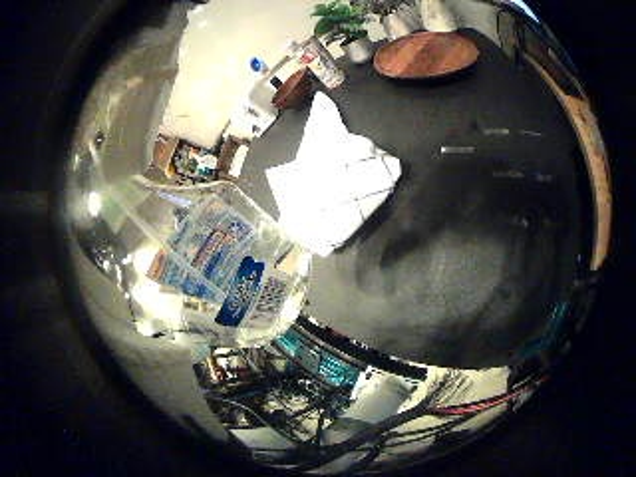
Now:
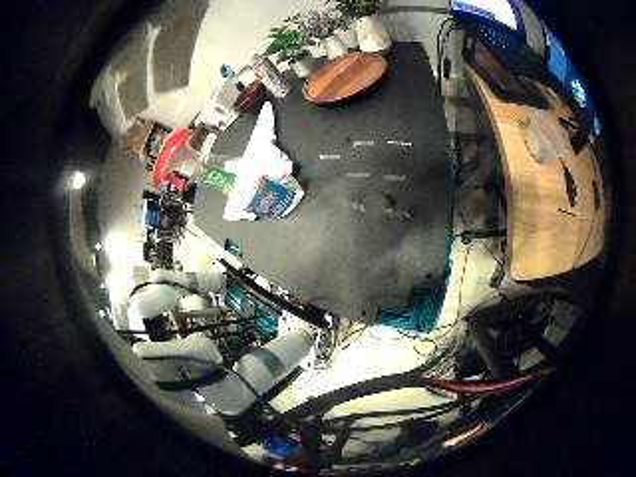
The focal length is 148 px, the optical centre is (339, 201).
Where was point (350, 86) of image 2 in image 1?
[443, 62]
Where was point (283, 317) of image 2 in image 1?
[366, 372]
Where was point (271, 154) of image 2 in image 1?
[353, 150]
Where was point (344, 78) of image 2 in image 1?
[429, 54]
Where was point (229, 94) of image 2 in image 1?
[263, 92]
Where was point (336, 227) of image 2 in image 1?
[493, 257]
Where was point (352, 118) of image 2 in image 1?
[463, 99]
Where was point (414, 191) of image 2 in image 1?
[556, 194]
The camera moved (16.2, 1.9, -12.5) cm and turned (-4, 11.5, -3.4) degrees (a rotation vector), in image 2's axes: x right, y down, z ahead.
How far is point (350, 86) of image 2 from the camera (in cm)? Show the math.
Same point in image 1: (443, 62)
Lens distortion: too large to triangulate
Depth ≈ 32.1 cm
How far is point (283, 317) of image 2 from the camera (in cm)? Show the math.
Same point in image 1: (366, 372)
Lens distortion: too large to triangulate
Depth ≈ 35.4 cm
